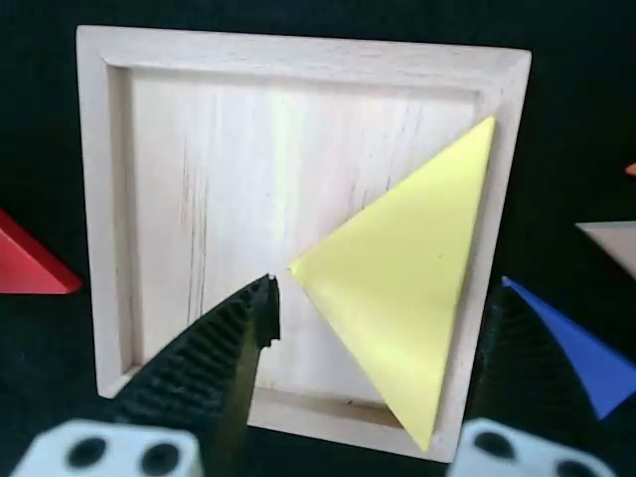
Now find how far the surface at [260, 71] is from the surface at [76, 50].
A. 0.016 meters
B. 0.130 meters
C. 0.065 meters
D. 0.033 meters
C
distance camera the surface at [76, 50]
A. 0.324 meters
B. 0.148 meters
B
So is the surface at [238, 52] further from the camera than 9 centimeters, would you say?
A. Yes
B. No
A
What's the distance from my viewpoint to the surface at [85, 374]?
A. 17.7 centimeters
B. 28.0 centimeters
A
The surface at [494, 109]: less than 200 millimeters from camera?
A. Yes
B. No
A
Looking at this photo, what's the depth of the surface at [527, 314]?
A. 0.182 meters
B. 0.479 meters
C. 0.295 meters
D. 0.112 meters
D
